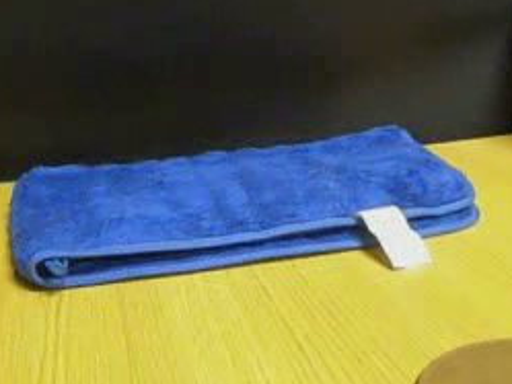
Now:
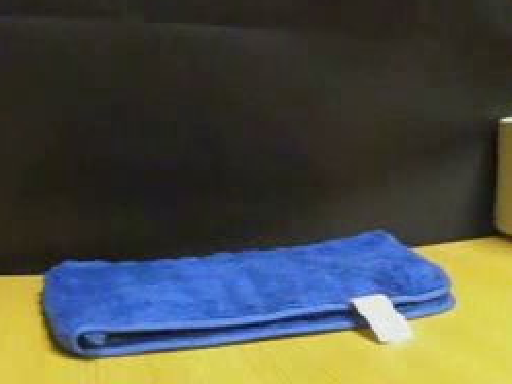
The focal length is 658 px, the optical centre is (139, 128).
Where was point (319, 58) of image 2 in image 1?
out of view
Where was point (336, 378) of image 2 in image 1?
[339, 320]
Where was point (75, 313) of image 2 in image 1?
[37, 233]
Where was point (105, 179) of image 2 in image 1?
[80, 75]
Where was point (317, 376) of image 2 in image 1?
[317, 316]
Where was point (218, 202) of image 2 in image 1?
[209, 97]
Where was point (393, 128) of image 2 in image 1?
[406, 13]
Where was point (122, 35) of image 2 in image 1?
out of view
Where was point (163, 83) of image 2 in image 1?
out of view
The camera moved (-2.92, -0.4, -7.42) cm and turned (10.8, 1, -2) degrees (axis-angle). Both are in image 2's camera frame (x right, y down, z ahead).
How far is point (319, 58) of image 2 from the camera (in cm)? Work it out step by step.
Match in image 1: out of view, so can't triangulate
Depth by eye ≈ 64.5 cm
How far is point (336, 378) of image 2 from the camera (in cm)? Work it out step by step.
Match in image 1: (339, 320)
Lens distortion: too large to triangulate
Depth by eye ≈ 37.3 cm
